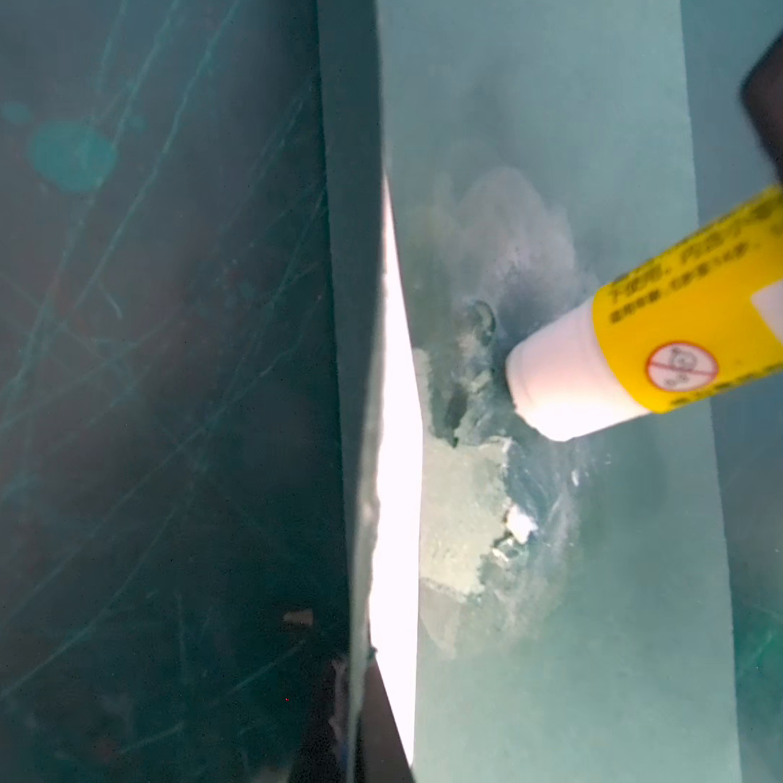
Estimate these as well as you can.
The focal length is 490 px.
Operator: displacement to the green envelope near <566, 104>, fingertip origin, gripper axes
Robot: Should be 2.1 inches right, 3.5 inches up and 2.9 inches forward.
